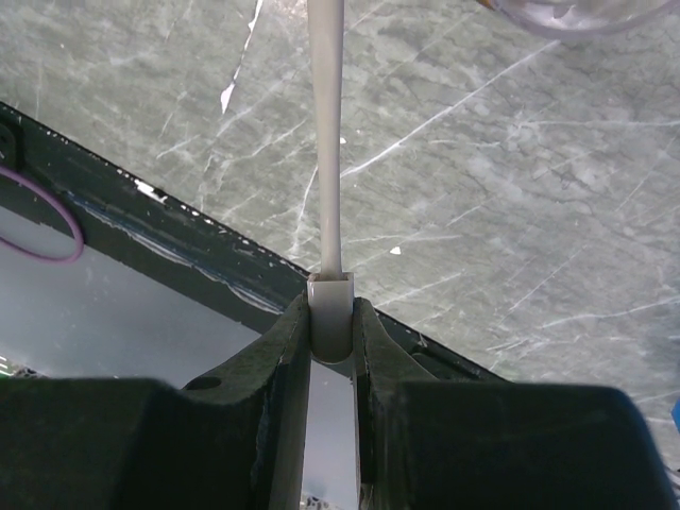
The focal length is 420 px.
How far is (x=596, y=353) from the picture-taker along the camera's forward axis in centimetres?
38.2

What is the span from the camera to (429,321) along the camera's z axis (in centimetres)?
40.2

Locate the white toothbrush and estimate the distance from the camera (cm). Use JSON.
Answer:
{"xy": [330, 149], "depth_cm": 11.9}

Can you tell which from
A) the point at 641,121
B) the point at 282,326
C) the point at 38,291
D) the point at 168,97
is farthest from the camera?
the point at 38,291

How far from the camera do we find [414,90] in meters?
0.269

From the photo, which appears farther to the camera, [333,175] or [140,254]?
[140,254]

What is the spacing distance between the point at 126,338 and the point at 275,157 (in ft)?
1.201

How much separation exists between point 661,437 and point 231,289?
0.480m

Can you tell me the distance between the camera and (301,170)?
0.326 meters

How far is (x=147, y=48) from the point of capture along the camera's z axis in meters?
0.290

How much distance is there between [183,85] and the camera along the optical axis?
11.90 inches

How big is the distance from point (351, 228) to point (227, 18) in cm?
17.6

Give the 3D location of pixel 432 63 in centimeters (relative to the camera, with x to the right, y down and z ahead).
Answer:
(5.3, -11.7, 25.7)

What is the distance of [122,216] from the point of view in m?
0.400

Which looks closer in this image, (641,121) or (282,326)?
(282,326)

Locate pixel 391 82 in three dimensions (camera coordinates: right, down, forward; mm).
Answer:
(28, -110, 270)

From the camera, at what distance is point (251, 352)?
0.091 m

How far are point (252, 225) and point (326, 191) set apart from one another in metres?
0.258
